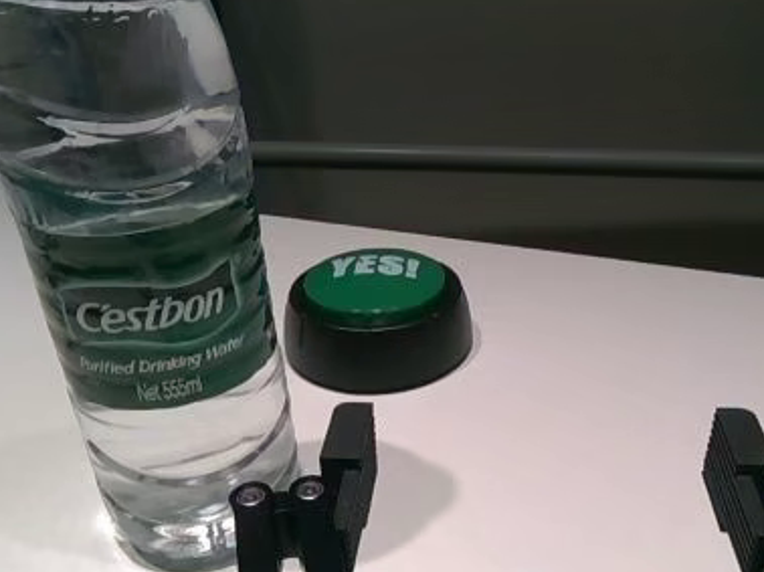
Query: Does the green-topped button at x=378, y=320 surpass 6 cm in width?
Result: yep
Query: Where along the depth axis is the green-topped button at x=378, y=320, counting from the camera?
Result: approx. 0.337 m
